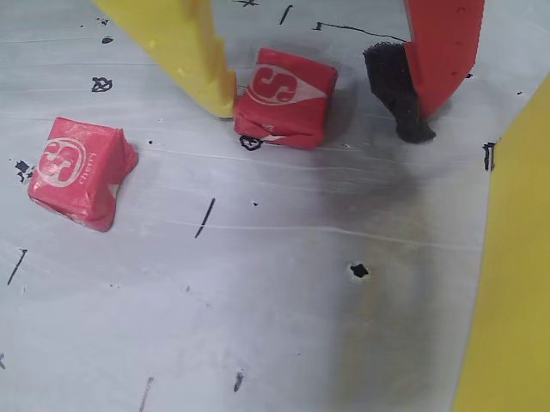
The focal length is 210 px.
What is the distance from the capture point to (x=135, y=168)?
0.141 metres

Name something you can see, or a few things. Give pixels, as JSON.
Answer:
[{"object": "box wall", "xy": [516, 283]}]

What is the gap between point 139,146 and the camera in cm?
14.5
